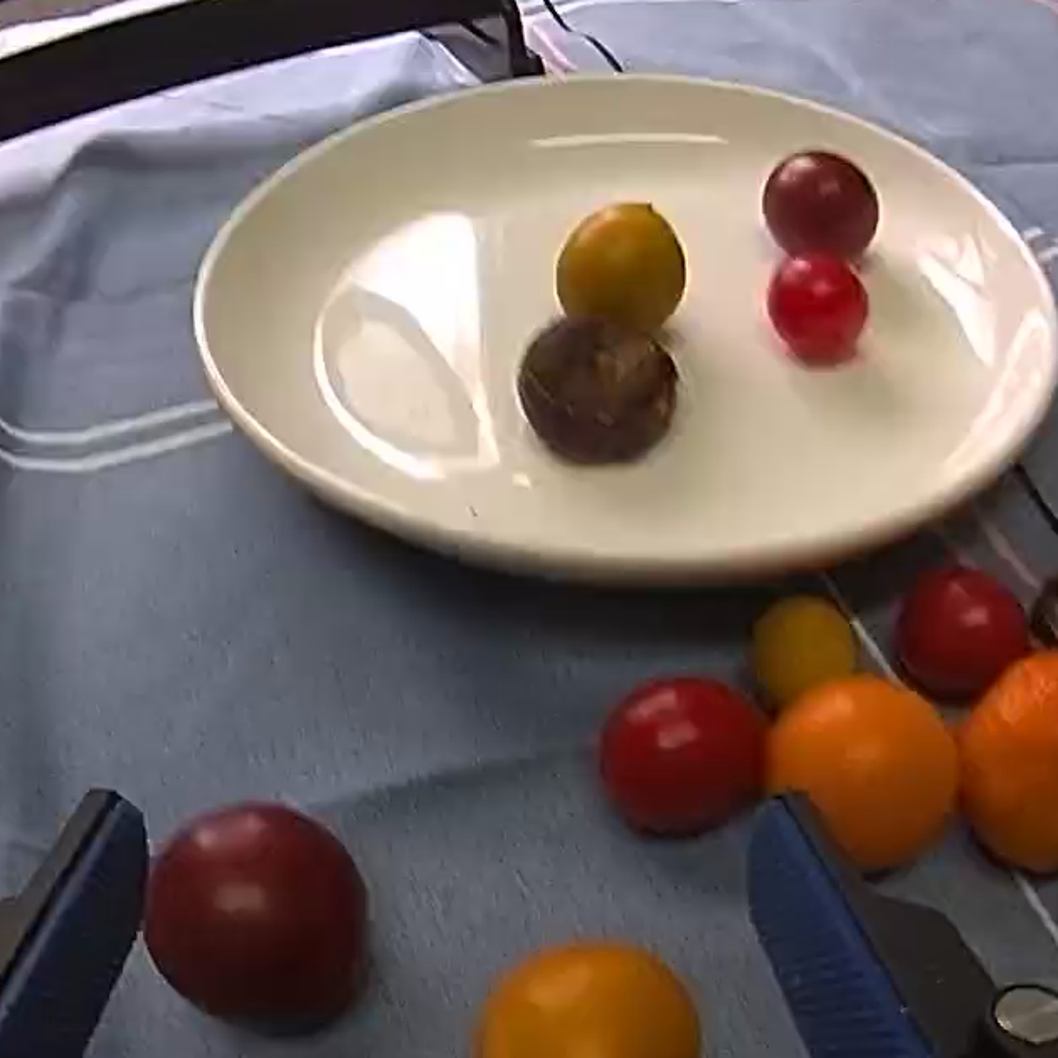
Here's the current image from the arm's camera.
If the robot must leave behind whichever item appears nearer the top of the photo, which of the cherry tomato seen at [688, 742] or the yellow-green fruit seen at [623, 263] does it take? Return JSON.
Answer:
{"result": "the cherry tomato"}
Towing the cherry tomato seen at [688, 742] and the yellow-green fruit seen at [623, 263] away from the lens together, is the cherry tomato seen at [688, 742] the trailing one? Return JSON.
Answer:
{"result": "yes"}
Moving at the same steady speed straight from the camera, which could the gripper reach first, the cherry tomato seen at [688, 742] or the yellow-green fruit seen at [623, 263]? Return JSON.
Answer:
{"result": "the cherry tomato"}
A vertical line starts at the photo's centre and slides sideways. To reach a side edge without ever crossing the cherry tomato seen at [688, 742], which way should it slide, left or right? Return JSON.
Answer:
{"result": "left"}
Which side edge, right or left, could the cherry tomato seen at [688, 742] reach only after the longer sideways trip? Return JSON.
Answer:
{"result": "left"}
